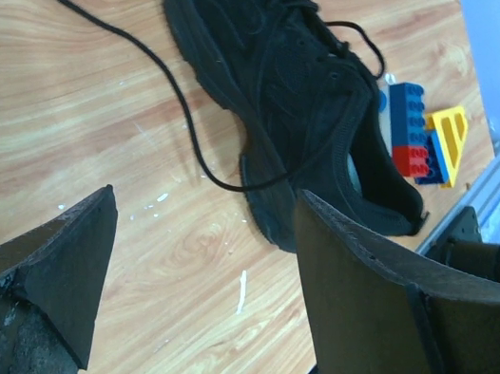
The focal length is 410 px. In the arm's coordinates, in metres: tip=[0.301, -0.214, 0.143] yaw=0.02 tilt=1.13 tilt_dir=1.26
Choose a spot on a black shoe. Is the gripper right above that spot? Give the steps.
Black shoe: pixel (279, 72)
Going straight down, the gripper lands at: (83, 200)
Error right in the image ≈ 0.099 m
Error up in the image ≈ 0.083 m
Image right, in the arm's axes = (cos(yaw), sin(yaw)) = (cos(0.02), sin(0.02)) = (1.000, 0.020)
Image up, in the arm's axes = (-sin(yaw), cos(yaw)) = (-0.020, 1.000)
Move = error right × image right + error up × image up = 0.099 × (1.000, 0.020) + 0.083 × (-0.020, 1.000) = (0.097, 0.085) m
Target = tip + move = (0.301, -0.214) + (0.097, 0.085) = (0.398, -0.129) m
Length of the move = √(0.097² + 0.085²) = 0.129 m
Lined up (within 0.02 m)? 0.129 ≥ 0.02, so no
